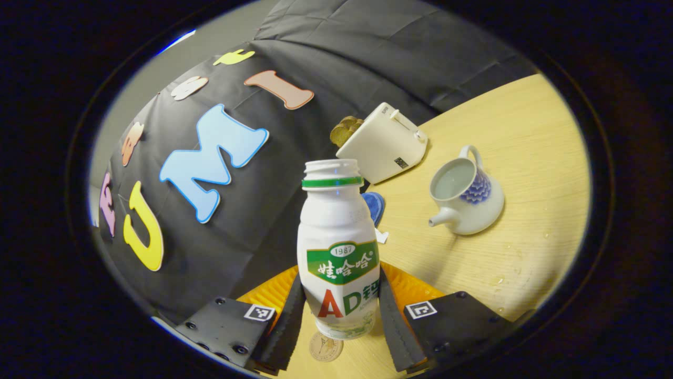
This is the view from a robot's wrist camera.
range to the point at (309, 259)	9 centimetres
range to the point at (380, 190)	43 centimetres
range to the point at (243, 137)	42 centimetres
range to the point at (357, 181)	9 centimetres
range to the point at (350, 66)	38 centimetres
range to the point at (445, 248)	17 centimetres
